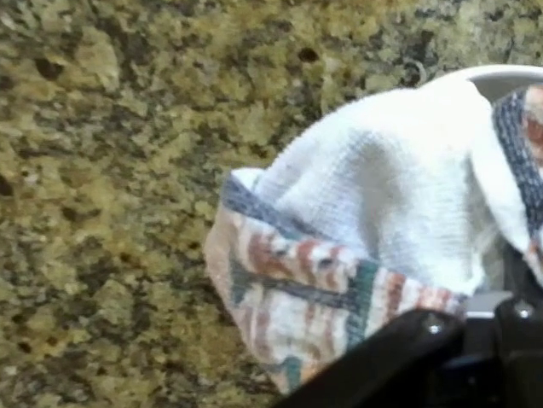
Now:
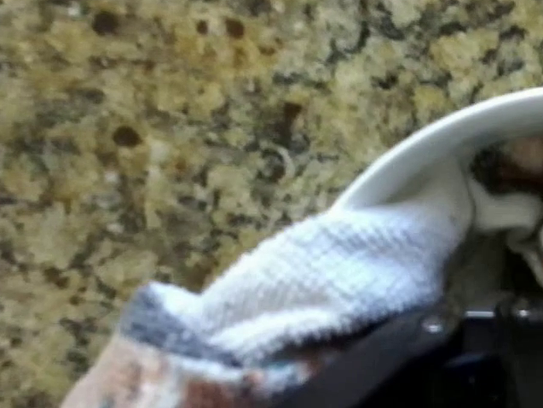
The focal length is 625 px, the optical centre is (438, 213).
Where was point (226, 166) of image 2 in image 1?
[378, 75]
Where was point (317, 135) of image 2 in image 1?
[444, 53]
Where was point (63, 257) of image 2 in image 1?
[263, 137]
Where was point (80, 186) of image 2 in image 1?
[274, 89]
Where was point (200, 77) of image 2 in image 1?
[362, 12]
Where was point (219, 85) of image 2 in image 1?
[375, 18]
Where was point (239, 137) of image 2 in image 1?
[389, 55]
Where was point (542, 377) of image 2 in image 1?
on the gripper
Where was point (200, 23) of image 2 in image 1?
out of view
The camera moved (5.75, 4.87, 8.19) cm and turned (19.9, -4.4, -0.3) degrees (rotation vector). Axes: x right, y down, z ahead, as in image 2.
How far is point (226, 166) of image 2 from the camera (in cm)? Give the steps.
Match in image 1: (378, 75)
Lens distortion: small
Without the rotation = (378, 75) rotated by (-19.9, 4.4, 0.3) degrees = (427, 295)
Disparity in x = 427 − 226 = 201 px
Pixels from centre = 427 − 438 = -11 px
Depth = (focal length × move right − pixels from centre × move ahead) ÷ disparity = (625 × 5.75 − (-11) × 8.19) ÷ 201 = (3593.75 − (-90.09)) ÷ 201 = 3683.84 ÷ 201 = 18.3 cm
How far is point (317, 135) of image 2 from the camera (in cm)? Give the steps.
Match in image 1: (444, 53)
Lens distortion: small
Without the rotation = (444, 53) rotated by (-19.9, 4.4, 0.3) degrees = (492, 274)
Disparity in x = 492 − 317 = 175 px
Pixels from centre = 492 − 438 = 54 px
Depth = (focal length × move right − pixels from centre × move ahead) ÷ disparity = (625 × 5.75 − 54 × 8.19) ÷ 175 = (3593.75 − 442.26) ÷ 175 = 3151.49 ÷ 175 = 18.0 cm
